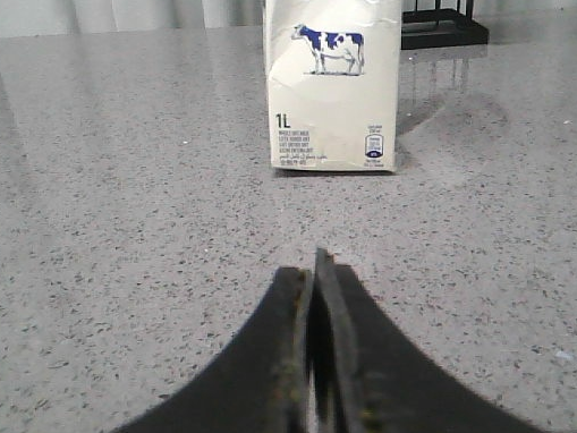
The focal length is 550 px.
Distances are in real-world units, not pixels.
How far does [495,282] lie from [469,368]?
0.05 m

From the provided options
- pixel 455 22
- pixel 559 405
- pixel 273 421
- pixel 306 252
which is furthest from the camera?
pixel 455 22

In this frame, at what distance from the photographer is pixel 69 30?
2.485 ft

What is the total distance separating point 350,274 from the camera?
0.11 meters

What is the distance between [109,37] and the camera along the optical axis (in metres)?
0.72

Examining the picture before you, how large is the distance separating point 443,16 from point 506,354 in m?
0.56

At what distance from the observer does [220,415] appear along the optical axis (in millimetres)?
66

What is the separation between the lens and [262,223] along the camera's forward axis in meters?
0.29

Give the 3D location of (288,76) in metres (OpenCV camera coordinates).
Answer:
(0.000, -0.077, 0.302)

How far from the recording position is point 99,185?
34.5cm

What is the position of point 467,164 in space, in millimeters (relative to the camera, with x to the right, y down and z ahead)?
(110, -32, 336)

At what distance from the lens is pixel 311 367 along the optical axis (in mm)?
114

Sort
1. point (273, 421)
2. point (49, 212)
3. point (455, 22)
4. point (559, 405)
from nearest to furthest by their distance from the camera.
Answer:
1. point (273, 421)
2. point (559, 405)
3. point (49, 212)
4. point (455, 22)

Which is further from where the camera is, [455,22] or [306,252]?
[455,22]

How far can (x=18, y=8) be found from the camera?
2.407ft

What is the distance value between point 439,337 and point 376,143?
0.14 m

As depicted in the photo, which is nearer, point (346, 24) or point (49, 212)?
point (346, 24)

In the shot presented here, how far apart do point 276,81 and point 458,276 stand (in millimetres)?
144

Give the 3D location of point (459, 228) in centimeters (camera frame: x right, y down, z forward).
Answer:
(8.5, 0.6, 27.6)

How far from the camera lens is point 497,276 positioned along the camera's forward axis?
0.24m

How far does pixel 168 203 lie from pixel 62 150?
0.415 feet

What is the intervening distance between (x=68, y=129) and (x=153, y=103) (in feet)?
0.24

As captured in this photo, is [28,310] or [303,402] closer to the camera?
[303,402]
